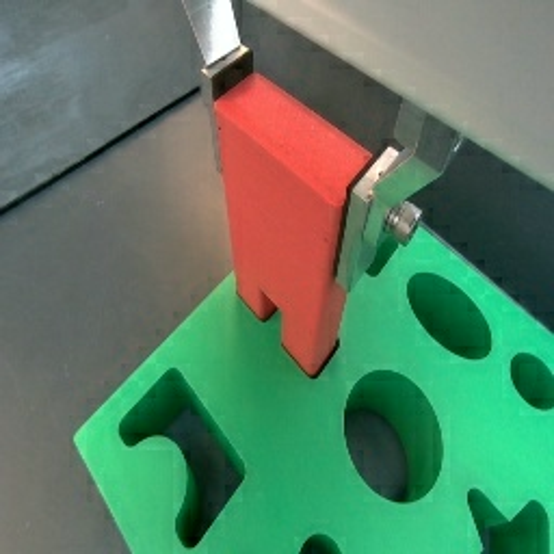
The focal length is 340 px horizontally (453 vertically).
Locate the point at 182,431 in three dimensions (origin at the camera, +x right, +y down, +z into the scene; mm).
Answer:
(-59, 78, 224)

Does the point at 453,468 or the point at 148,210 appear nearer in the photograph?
the point at 453,468

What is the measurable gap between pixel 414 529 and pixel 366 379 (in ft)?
0.196

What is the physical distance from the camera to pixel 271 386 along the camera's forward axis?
0.181m

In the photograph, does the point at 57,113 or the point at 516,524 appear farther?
the point at 57,113

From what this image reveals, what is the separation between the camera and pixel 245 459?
0.536 feet

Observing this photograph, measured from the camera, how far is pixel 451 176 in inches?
11.39

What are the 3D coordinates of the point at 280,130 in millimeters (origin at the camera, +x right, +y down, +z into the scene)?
(3, -38, 118)

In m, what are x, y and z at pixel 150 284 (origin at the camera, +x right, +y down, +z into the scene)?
(-0.099, 0.005, 0.278)

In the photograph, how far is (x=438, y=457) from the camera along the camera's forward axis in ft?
0.576

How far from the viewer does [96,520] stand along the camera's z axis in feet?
0.663

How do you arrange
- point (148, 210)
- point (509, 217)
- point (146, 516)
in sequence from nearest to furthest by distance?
point (146, 516), point (509, 217), point (148, 210)

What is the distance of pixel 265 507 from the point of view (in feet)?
0.505

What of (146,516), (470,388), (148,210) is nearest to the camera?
(146,516)

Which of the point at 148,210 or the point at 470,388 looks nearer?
the point at 470,388

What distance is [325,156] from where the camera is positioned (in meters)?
0.113

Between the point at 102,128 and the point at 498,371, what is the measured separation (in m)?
0.375

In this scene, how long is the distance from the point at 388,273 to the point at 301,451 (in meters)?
0.105

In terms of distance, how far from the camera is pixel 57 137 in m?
0.325

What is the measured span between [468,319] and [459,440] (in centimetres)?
7.4

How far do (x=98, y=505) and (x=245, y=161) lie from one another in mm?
186

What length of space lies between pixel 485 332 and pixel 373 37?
187 millimetres

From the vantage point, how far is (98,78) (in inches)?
13.52
